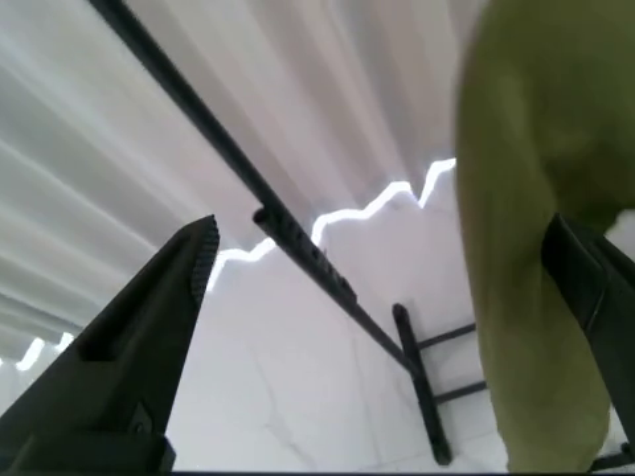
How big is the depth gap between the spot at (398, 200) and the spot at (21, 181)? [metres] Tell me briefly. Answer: The front-to-back separation from the spot at (21, 181) back to the spot at (398, 200) is 0.280 m.
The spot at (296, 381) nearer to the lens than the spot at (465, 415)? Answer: No
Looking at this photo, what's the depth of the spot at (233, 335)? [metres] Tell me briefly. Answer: The camera is separated from the spot at (233, 335) by 1.362 m.
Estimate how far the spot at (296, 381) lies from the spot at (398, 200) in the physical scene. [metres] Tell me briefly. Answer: Going straight from the spot at (398, 200) to the spot at (296, 381) covers 0.634 m.
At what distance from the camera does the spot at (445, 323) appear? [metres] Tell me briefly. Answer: In this image, the depth of the spot at (445, 323) is roughly 1.103 m.
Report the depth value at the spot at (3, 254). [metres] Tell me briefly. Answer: Measured from the camera, the spot at (3, 254) is 1.259 m away.
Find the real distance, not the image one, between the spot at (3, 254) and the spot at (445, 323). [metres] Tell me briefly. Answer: The straight-line distance between the spot at (3, 254) and the spot at (445, 323) is 1.242 m.
